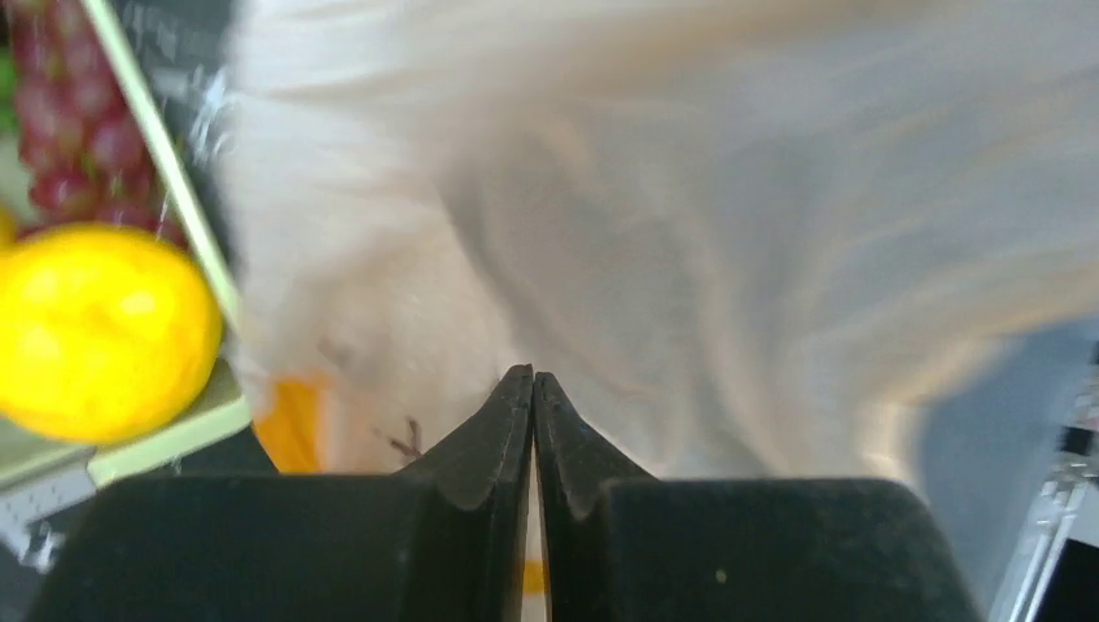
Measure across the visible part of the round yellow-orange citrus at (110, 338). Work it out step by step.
Real span ≈ 7.5 cm
Endpoints: (110, 226), (110, 443)
Span in pixels = 443 - 226 = 217 px
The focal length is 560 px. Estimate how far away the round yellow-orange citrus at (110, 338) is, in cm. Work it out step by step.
Depth = focal length * real span / span in pixels = 560 * 7.5 / 217 = 19.4 cm
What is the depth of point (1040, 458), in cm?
59.1
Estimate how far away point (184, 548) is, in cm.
3.1
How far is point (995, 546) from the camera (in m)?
0.571
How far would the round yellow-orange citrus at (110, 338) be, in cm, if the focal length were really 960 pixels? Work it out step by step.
Depth = focal length * real span / span in pixels = 960 * 7.5 / 217 = 33.2 cm
